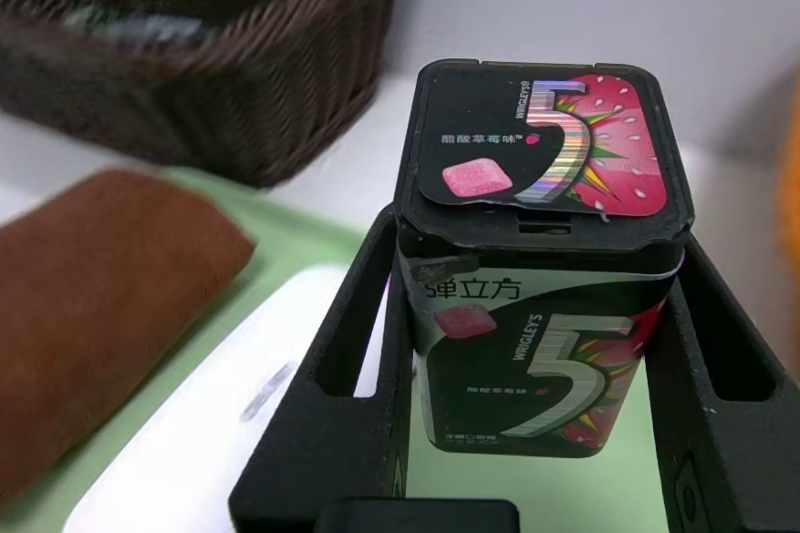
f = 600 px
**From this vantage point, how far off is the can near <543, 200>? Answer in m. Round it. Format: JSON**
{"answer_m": 0.09}

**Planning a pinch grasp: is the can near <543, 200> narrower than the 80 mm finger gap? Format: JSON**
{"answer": true}

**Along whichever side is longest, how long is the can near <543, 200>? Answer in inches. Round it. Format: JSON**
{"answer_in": 3}

